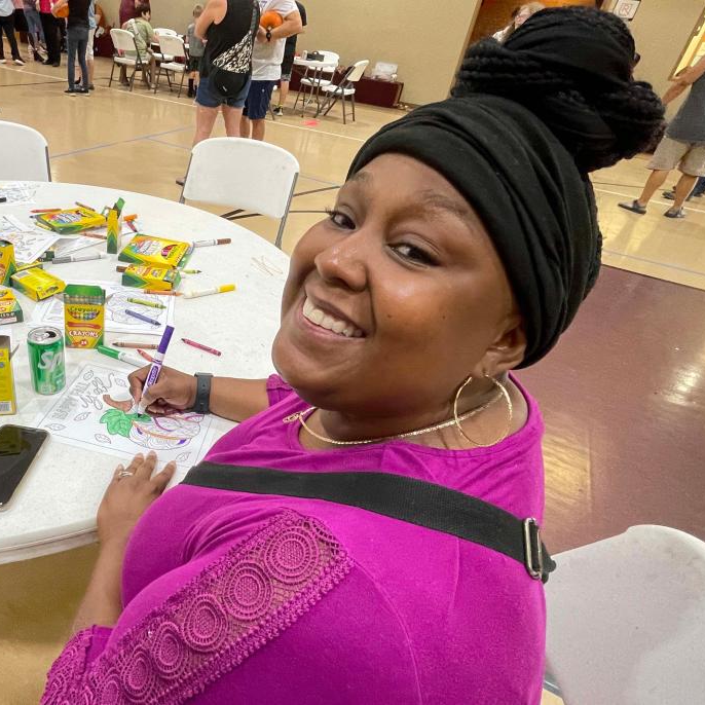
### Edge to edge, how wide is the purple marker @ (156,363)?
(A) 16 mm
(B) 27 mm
(A) 16 mm

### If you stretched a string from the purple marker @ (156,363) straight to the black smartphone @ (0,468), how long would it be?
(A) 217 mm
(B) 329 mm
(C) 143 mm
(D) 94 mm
(A) 217 mm

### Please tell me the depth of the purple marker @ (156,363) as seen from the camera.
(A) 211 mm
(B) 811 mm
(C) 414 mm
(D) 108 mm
(B) 811 mm

